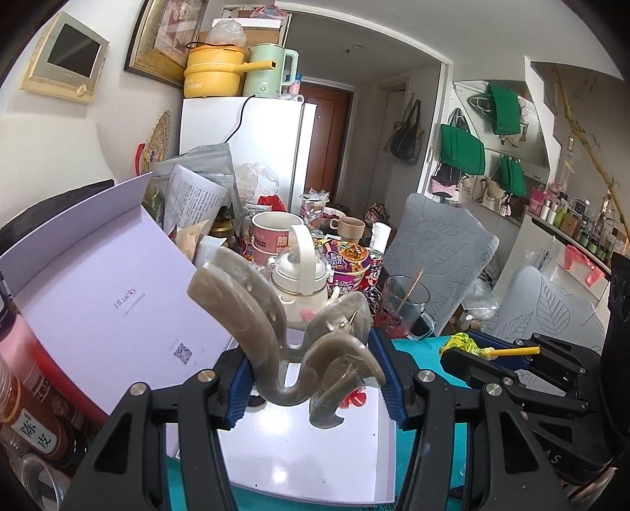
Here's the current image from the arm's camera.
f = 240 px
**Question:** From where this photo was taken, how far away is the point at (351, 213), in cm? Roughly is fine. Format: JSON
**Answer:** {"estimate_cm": 341}

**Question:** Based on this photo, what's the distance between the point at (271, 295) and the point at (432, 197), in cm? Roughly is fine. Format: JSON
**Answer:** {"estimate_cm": 196}

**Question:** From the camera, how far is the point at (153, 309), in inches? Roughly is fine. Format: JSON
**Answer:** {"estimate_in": 9}

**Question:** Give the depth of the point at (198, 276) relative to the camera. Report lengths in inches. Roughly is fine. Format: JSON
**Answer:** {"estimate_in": 3}

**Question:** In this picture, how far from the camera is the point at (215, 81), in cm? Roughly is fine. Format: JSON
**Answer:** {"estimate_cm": 60}

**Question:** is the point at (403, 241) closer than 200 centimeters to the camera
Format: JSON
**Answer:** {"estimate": true}

